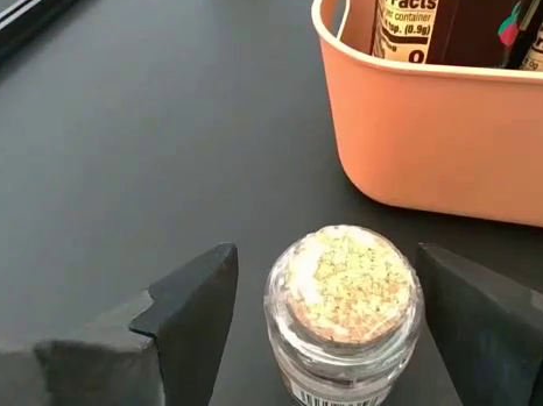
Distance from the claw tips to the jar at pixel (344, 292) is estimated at 2.5 cm.
